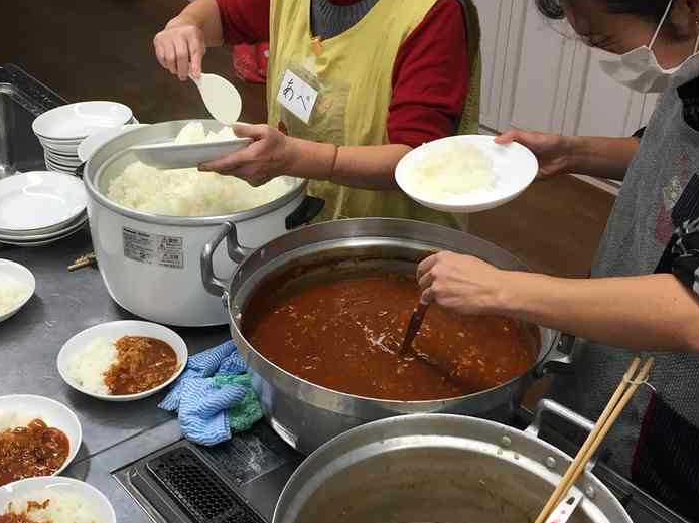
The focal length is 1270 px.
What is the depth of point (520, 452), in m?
1.437
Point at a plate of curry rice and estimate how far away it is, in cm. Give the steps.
Pixel: (123, 360)
Endpoints: (56, 366), (186, 354)
Apparent size = sqrt((186 - 56)**2 + (366 - 354)**2) = 131 px
Real size ~ 18.5 cm
Depth = focal length * real size / apparent size = 1270 * 18.5 / 131 = 179.4 cm
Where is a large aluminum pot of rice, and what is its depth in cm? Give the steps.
Pixel: (177, 226)
Endpoints: (91, 226), (315, 216)
Apparent size = sqrt((315 - 91)**2 + (226 - 216)**2) = 224 px
Real size ~ 32.4 cm
Depth = focal length * real size / apparent size = 1270 * 32.4 / 224 = 183.7 cm
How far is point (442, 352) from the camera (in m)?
1.656
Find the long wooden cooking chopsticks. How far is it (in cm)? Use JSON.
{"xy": [581, 461], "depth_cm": 134.4}
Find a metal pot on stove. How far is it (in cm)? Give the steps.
Pixel: (335, 260)
Endpoints: (205, 285), (565, 362)
Apparent size = sqrt((565 - 205)**2 + (362 - 285)**2) = 368 px
Real size ~ 49.2 cm
Depth = focal length * real size / apparent size = 1270 * 49.2 / 368 = 169.8 cm
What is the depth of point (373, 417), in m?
1.453
